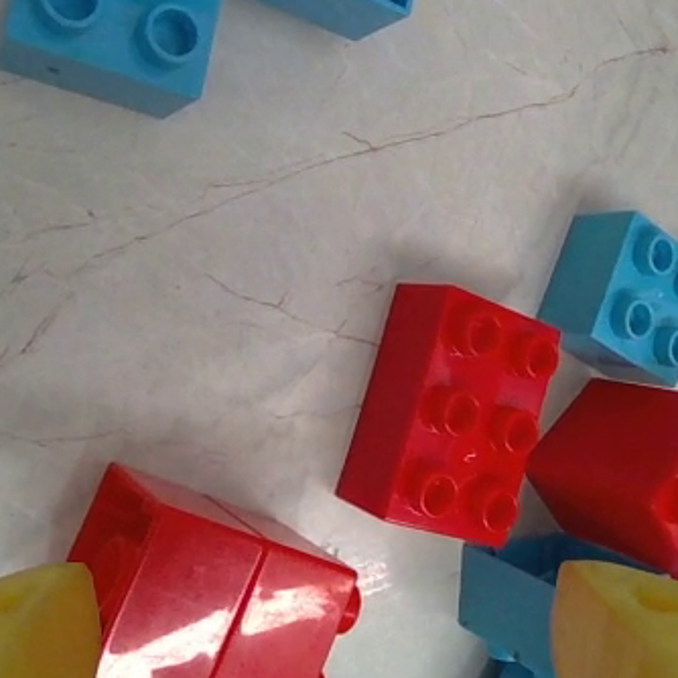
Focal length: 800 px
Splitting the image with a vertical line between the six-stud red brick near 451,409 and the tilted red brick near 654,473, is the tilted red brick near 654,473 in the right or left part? right
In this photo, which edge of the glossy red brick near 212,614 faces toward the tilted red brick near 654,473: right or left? right
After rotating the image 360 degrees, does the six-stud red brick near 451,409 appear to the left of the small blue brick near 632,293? yes
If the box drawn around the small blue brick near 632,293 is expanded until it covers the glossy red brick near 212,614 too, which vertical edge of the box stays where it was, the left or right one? right
